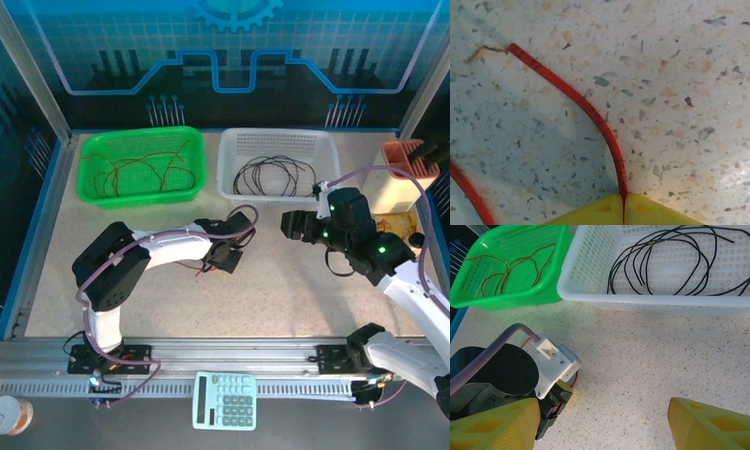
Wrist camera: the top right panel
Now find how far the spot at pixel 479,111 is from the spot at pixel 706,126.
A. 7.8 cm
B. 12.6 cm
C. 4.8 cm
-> A
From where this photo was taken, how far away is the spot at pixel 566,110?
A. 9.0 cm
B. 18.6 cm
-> A
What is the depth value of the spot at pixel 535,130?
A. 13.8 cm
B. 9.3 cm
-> B
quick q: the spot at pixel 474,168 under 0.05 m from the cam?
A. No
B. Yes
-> A
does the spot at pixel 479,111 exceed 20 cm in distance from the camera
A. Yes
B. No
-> B
